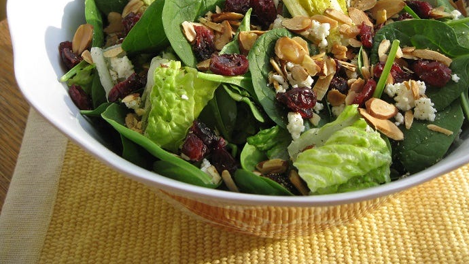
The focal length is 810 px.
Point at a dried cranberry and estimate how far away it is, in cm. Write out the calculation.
Position in the image: (229, 64)
Edges: (209, 64), (249, 64)
Size in pixels = 249 − 209 = 40 px
Real size ≈ 1.9 cm
Depth = focal length × real size ÷ size in pixels = 810 × 1.9 ÷ 40 = 38.5 cm
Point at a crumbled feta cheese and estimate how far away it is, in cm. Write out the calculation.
Position in the image: (404, 94)
Edges: (387, 94), (424, 93)
Size in pixels = √((424 − 387)² + (94 − 93)²) = 37 px
Real size ≈ 1.8 cm
Depth = focal length × real size ÷ size in pixels = 810 × 1.8 ÷ 37 = 39.4 cm
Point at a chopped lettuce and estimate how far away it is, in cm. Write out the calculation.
Position in the image: (341, 155)
Edges: (292, 158), (390, 152)
Size in pixels = √((390 − 292)² + (158 − 152)²) = 98 px
Real size ≈ 4.4 cm
Depth = focal length × real size ÷ size in pixels = 810 × 4.4 ÷ 98 = 36.4 cm
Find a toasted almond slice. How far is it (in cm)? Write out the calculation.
Position in the image: (383, 126)
Edges: (359, 110), (403, 138)
Size in pixels = √((403 − 359)² + (138 − 110)²) = 52 px
Real size ≈ 2.4 cm
Depth = focal length × real size ÷ size in pixels = 810 × 2.4 ÷ 52 = 37.4 cm
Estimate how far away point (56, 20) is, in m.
0.430
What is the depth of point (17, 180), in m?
0.438
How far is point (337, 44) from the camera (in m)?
0.410
